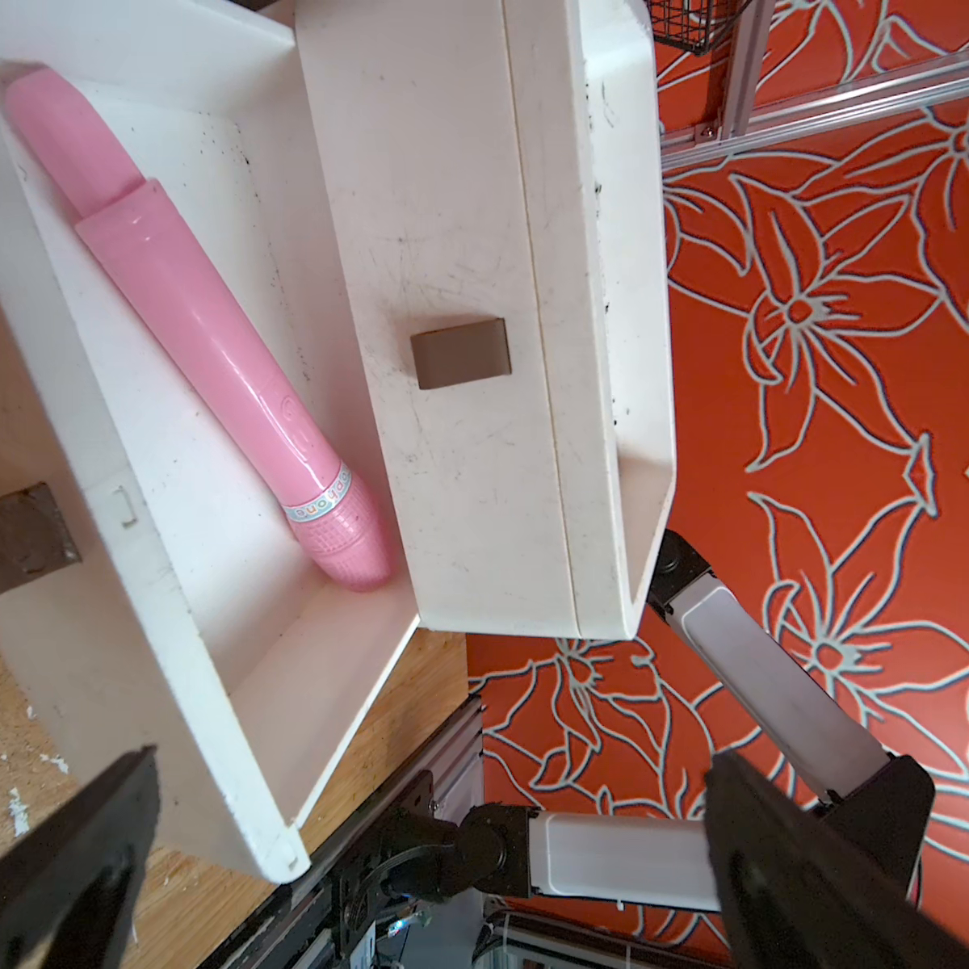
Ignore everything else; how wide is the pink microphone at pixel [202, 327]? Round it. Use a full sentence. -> The span of the pink microphone at pixel [202, 327] from edge to edge is 3 centimeters.
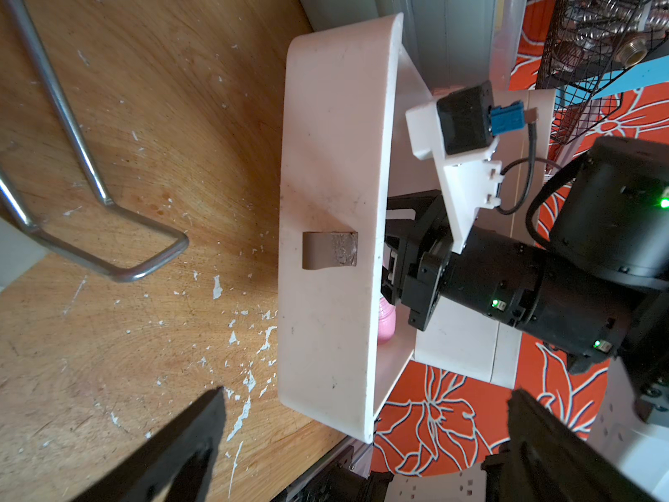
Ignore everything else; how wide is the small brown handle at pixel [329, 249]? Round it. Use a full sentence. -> The span of the small brown handle at pixel [329, 249] from edge to edge is 2 centimeters.
